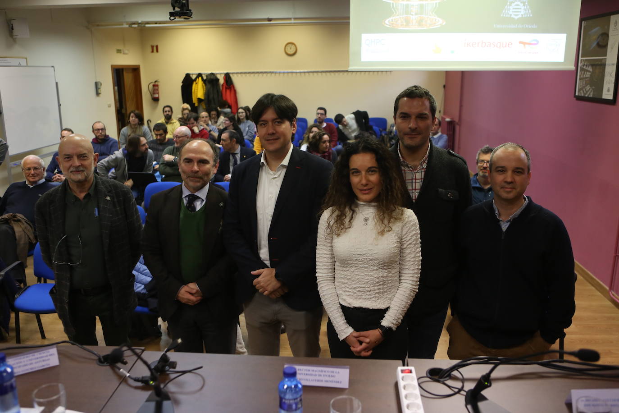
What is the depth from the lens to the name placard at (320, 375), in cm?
145.7
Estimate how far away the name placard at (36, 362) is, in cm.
158.7
